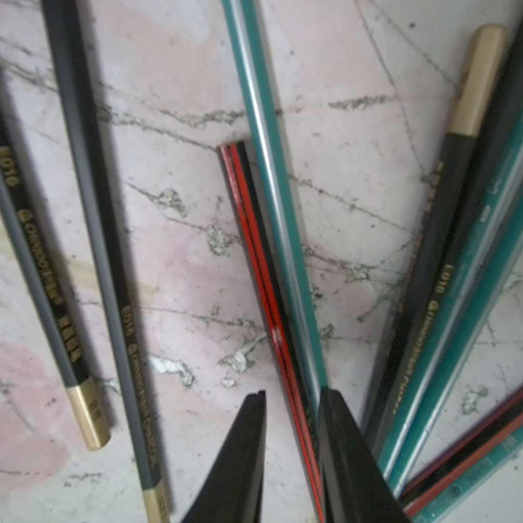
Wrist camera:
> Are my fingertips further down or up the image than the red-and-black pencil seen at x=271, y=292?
Down
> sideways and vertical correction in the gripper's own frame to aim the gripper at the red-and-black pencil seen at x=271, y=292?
0.6 centimeters to the left, 2.8 centimeters up
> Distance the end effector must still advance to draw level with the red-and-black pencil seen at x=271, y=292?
1.5 centimeters
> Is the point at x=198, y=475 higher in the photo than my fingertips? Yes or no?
No
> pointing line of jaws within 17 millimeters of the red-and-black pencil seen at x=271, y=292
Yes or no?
No
